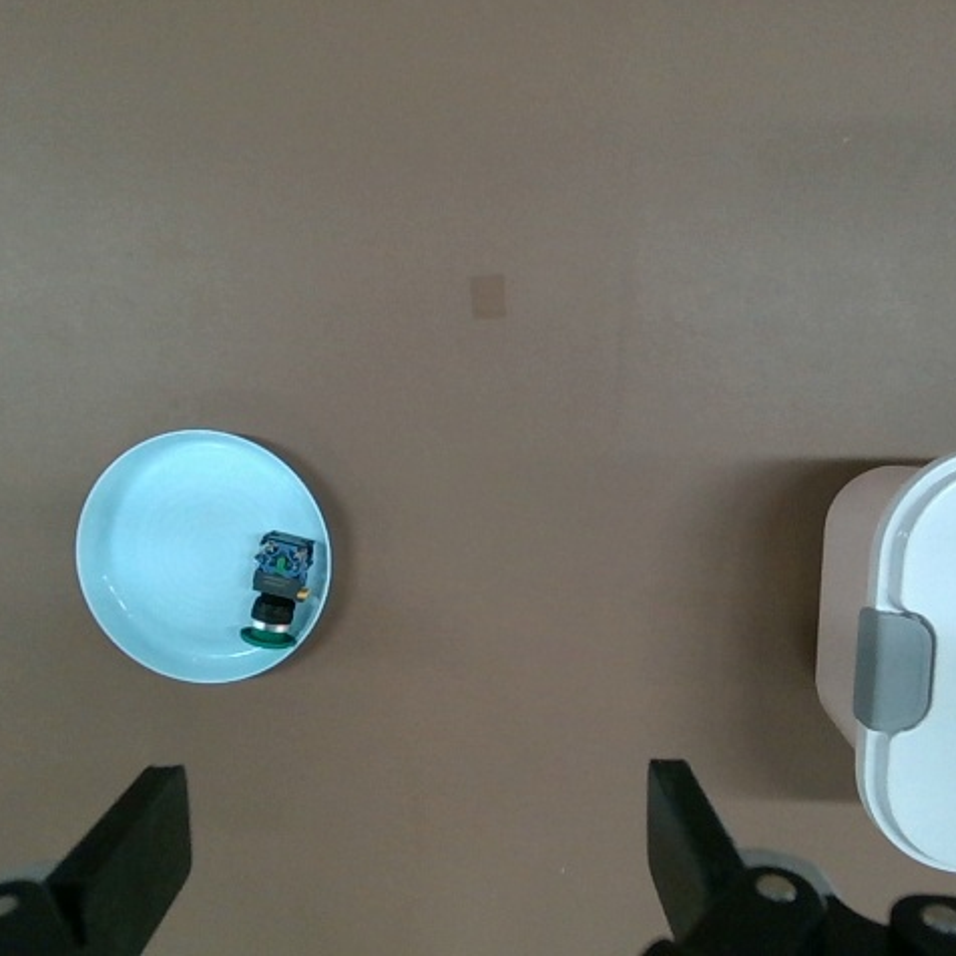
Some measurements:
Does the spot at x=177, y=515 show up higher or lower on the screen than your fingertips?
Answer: Higher.
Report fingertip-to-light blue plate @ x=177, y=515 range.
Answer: 448 mm.
